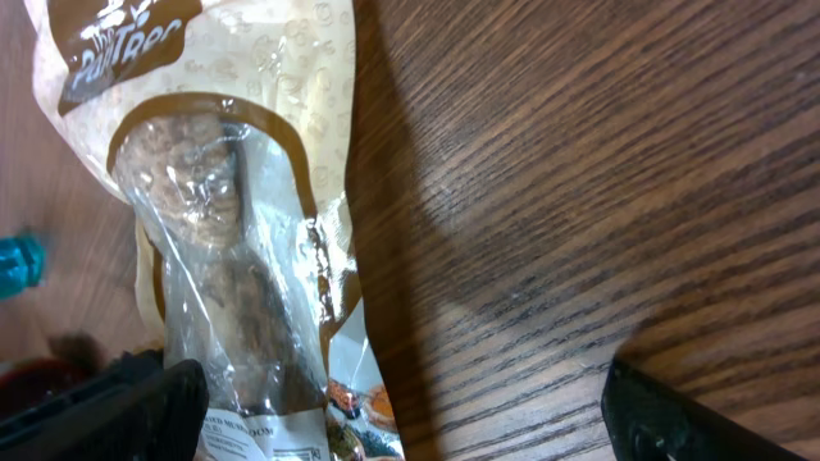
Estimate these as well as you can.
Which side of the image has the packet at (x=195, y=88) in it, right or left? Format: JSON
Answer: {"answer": "left"}
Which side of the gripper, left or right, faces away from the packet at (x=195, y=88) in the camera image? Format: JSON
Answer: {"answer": "right"}
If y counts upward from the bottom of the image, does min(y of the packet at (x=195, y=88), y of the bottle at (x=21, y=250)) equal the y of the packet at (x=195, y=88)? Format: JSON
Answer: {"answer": "no"}
